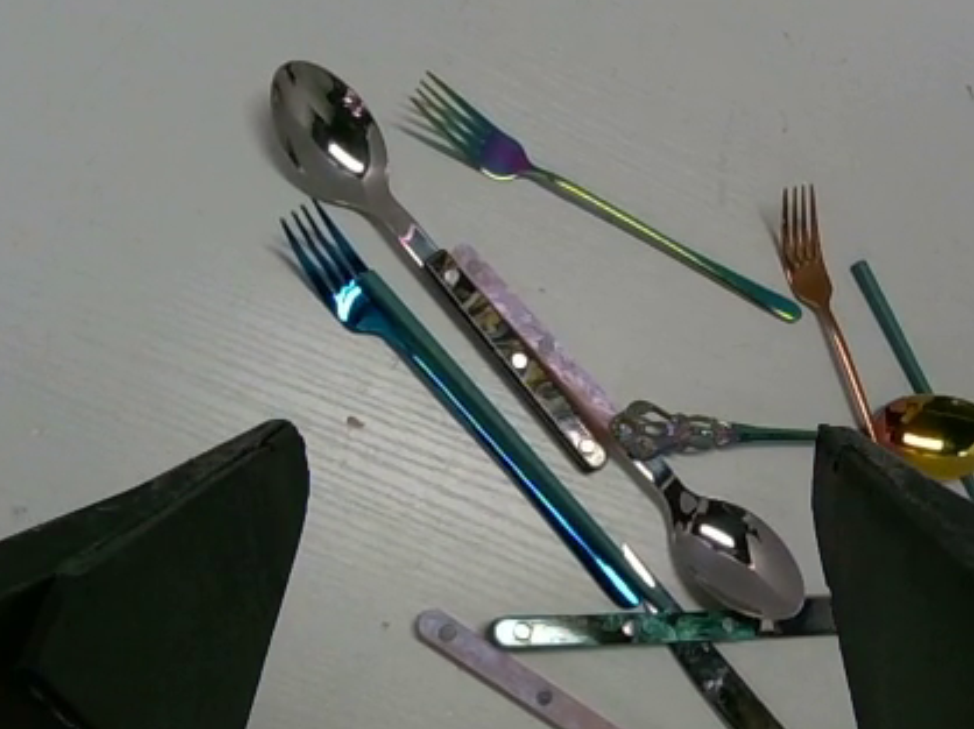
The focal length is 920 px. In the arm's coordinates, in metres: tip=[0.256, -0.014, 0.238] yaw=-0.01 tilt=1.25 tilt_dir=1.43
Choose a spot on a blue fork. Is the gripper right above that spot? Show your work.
Blue fork: pixel (364, 306)
Going straight down, the gripper lands at: (357, 569)
Error right in the image ≈ -0.008 m
Error up in the image ≈ 0.105 m
Image right, in the arm's axes = (cos(yaw), sin(yaw)) = (cos(-0.01), sin(-0.01)) = (1.000, -0.010)
Image up, in the arm's axes = (-sin(yaw), cos(yaw)) = (0.010, 1.000)
Move = error right × image right + error up × image up = -0.008 × (1.000, -0.010) + 0.105 × (0.010, 1.000) = (-0.007, 0.105) m
New position = tip + move = (0.256, -0.014) + (-0.007, 0.105) = (0.249, 0.091) m
Length of the move = √((-0.007)² + 0.105²) = 0.105 m
Lined up (within 0.02 m)? 0.105 ≥ 0.02, so no
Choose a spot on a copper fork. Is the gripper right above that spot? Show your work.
Copper fork: pixel (805, 271)
Going straight down, the gripper lands at: (357, 569)
Error right in the image ≈ 0.202 m
Error up in the image ≈ 0.152 m
Image right, in the arm's axes = (cos(yaw), sin(yaw)) = (cos(-0.01), sin(-0.01)) = (1.000, -0.010)
Image up, in the arm's axes = (-sin(yaw), cos(yaw)) = (0.010, 1.000)
Move = error right × image right + error up × image up = 0.202 × (1.000, -0.010) + 0.152 × (0.010, 1.000) = (0.204, 0.150) m
New position = tip + move = (0.256, -0.014) + (0.204, 0.150) = (0.460, 0.136) m
Length of the move = √(0.204² + 0.150²) = 0.253 m
Lined up (within 0.02 m)? 0.253 ≥ 0.02, so no
